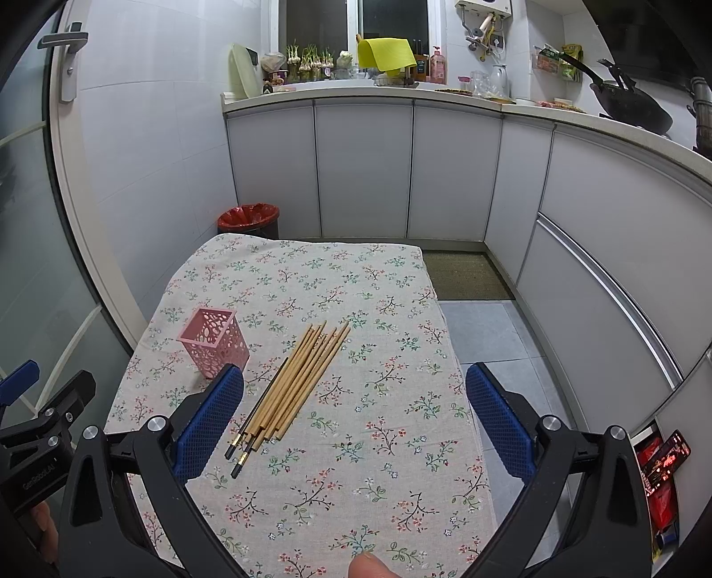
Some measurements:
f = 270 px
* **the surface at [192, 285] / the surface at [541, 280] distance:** 1.03 metres.
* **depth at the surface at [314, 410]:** 0.36 metres.
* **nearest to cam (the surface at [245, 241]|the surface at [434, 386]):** The surface at [434, 386].
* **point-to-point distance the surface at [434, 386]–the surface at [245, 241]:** 0.60 metres.
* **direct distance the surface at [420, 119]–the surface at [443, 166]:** 0.23 metres.
